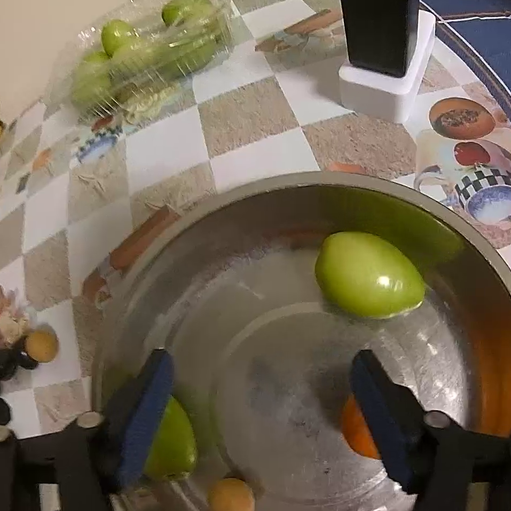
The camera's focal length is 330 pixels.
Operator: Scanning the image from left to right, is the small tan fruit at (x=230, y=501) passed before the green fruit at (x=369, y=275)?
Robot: Yes.
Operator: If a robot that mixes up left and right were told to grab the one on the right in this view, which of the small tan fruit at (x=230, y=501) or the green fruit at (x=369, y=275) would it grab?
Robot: The small tan fruit.
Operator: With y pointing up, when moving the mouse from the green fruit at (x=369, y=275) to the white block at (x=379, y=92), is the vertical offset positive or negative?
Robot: Positive.
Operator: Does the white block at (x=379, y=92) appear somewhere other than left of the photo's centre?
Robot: Yes.
